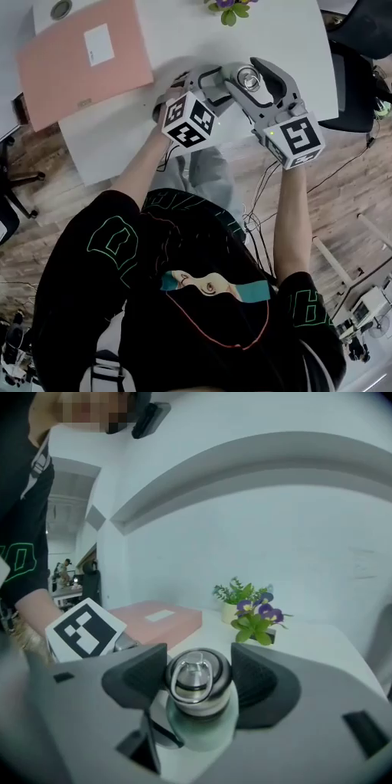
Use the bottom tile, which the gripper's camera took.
Prompt: Figure out the depth difference between point (x=122, y=546) and the closer point (x=205, y=567)
A: 90.4 cm
B: 41.5 cm
Response: B

Prompt: Figure out the depth difference between point (x=227, y=601) and the closer point (x=213, y=648)
A: 15.6 cm
B: 7.5 cm
Response: A

Prompt: Figure out the depth difference between point (x=269, y=506) and the closer steel lid at (x=191, y=668)
A: 28.2 cm
B: 13.0 cm
Response: A

Prompt: Work out how much farther point (x=173, y=589) lies from the camera than point (x=248, y=514) does.
A: 28.9 cm
B: 16.8 cm
Response: A

Prompt: How far apart, point to point, are the steel lid at (x=191, y=668) and point (x=205, y=567)?
A: 34.0 cm
B: 51.3 cm
Response: B

Prompt: How far from point (x=248, y=514) is point (x=227, y=601)?
A: 74.0 cm
B: 19.3 cm
C: 144.8 cm
D: 37.8 cm
Response: D

